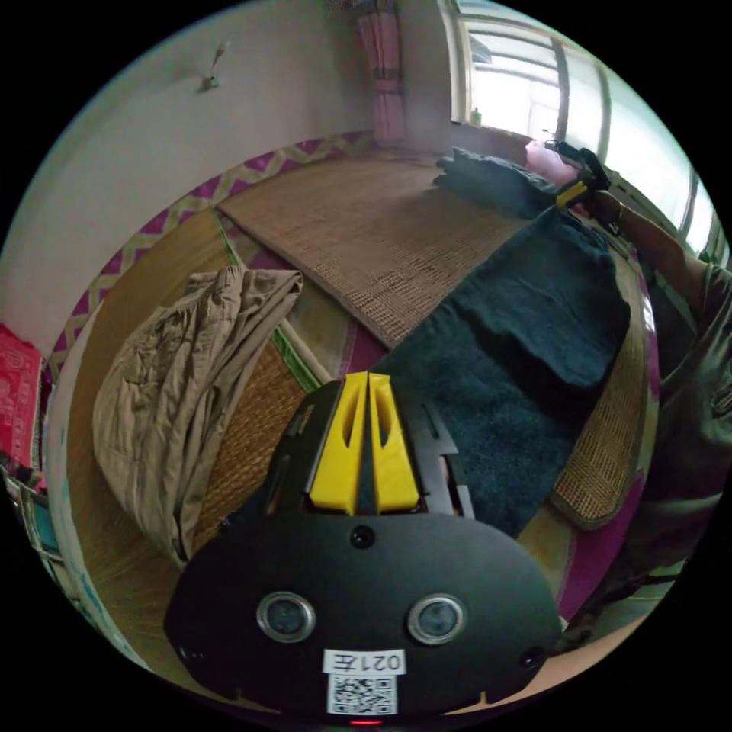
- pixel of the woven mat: [366, 229]
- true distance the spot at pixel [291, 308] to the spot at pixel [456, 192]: 746 millimetres.
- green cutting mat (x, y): Green cutting mat not visible.
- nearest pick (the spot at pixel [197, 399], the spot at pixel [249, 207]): The spot at pixel [197, 399].
